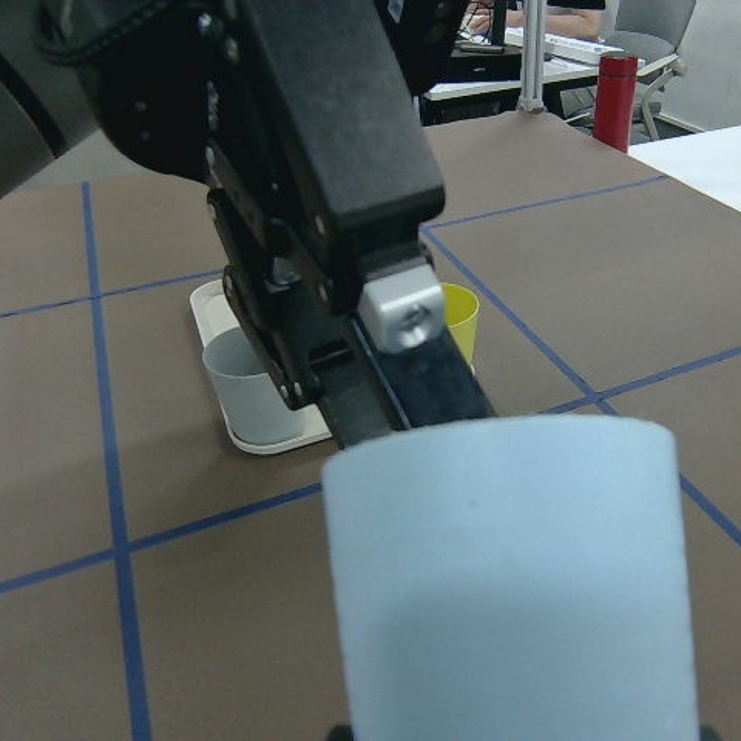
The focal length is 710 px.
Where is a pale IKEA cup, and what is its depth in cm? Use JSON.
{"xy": [511, 575], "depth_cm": 11.5}
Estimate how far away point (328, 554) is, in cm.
49.9
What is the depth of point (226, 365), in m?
0.579
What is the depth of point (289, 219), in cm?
19.0
